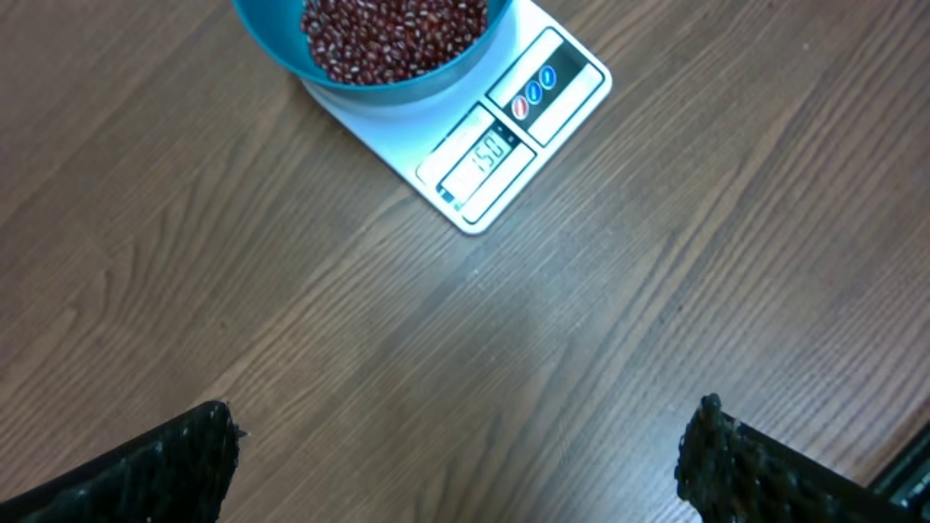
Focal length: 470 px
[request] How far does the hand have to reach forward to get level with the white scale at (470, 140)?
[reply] About 25.7 cm.
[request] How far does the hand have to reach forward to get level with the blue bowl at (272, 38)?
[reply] About 23.1 cm.
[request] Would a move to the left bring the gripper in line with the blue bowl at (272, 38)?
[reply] Yep.
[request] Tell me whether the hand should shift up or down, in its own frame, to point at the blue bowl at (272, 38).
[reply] Up.
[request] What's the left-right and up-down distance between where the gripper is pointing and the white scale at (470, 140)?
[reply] Right: 0.2 cm / up: 0.5 cm.
